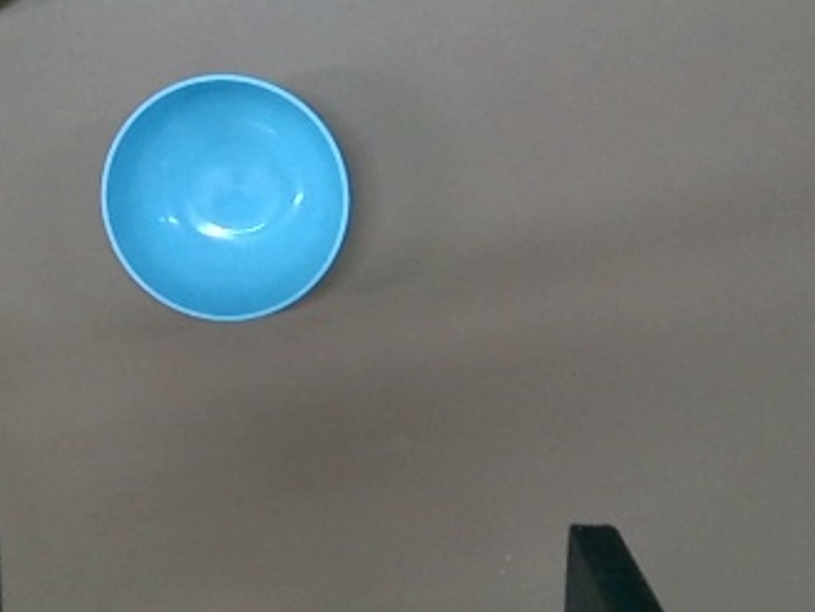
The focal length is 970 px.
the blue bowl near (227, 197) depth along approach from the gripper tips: 40.9 centimeters
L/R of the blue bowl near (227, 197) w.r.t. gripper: left
